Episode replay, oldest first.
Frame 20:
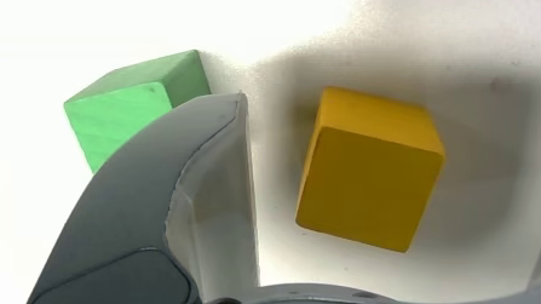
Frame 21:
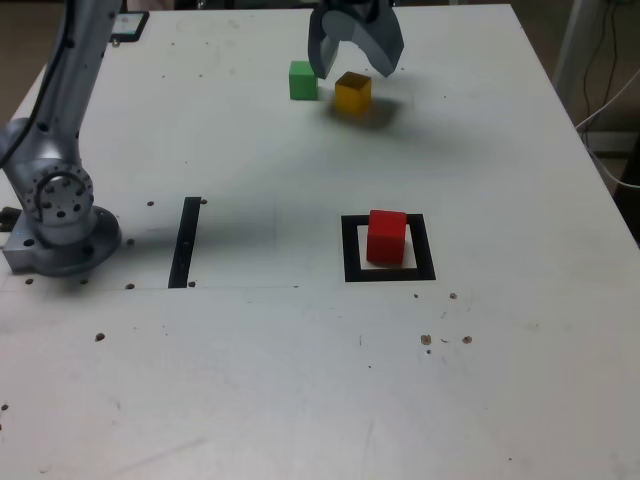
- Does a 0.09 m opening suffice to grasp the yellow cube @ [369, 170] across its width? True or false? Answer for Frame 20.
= true
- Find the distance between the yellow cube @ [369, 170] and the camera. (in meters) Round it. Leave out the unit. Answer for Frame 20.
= 0.15
